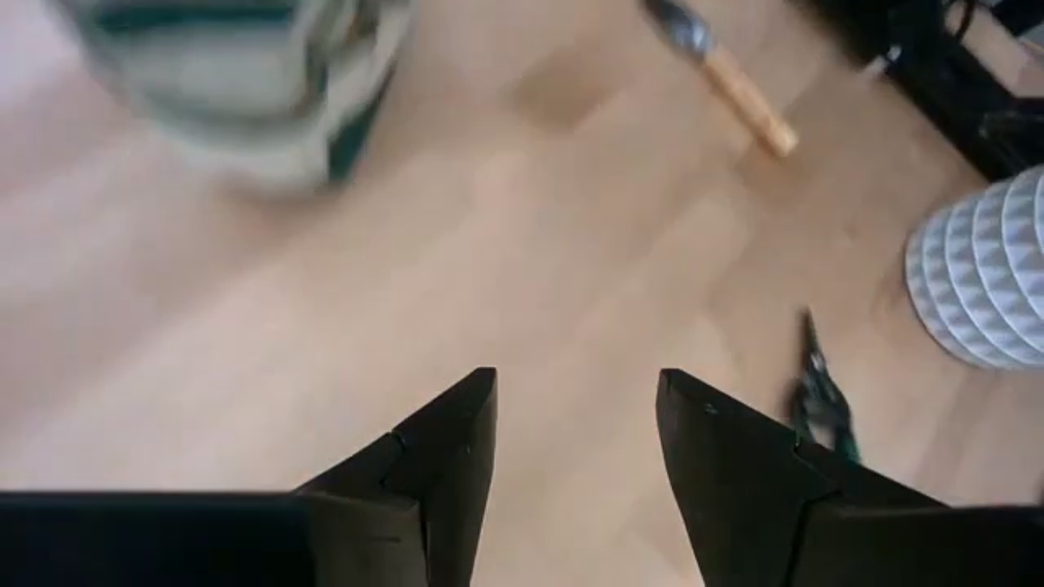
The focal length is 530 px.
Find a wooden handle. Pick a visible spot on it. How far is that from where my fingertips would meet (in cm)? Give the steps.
Where the fingertips would meet: at (575, 390), depth ≈ 11.0 cm
Wooden handle: at (767, 121), depth ≈ 38.1 cm
Ahead = object depth − fingertip depth = 38.1 − 11.0 = 27.1 cm
Right of the fingertips ≈ 16.5 cm
Down from the fingertips ≈ -14.8 cm
Distance = √(ahead² + right² + down²) = √(27.1² + 16.5² + (-14.8)²) = 35.0 cm
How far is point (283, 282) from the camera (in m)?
0.271
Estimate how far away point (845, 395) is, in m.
0.352
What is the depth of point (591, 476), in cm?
29.0
